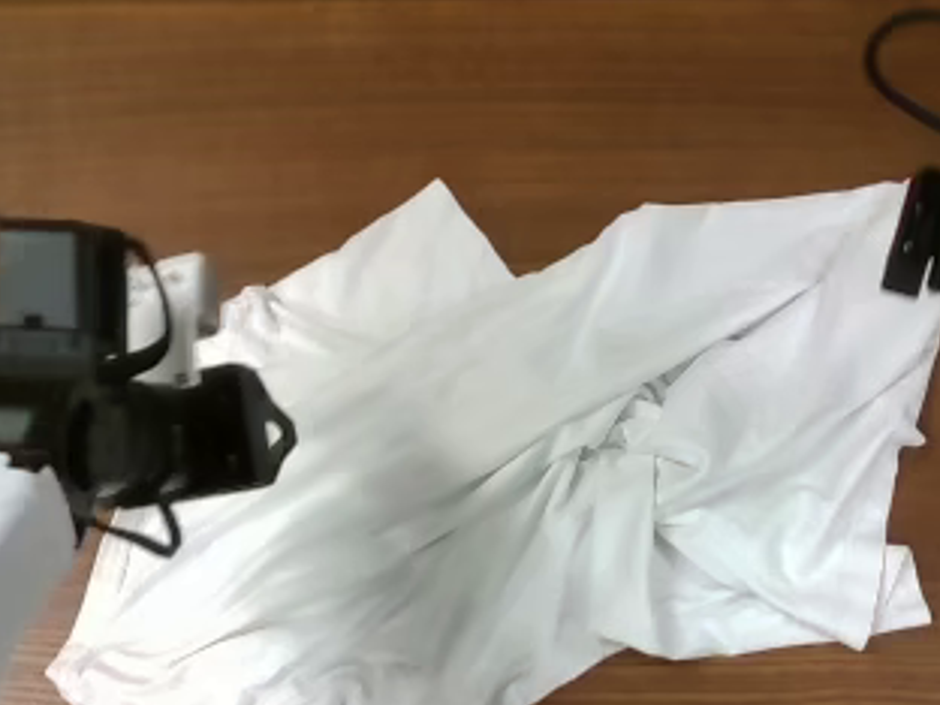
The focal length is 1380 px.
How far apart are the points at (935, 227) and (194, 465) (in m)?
0.415
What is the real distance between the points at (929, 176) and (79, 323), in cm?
44.7
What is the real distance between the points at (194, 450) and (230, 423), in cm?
2.4
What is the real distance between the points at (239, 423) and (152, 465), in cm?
5.6
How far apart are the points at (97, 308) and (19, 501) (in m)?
0.141
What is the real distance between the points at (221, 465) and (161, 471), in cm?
3.9
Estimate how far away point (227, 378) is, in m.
0.715
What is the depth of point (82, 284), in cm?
62.1
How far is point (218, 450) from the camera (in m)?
0.720
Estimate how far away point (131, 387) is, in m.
0.682
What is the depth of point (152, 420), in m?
0.675
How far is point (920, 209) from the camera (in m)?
0.740
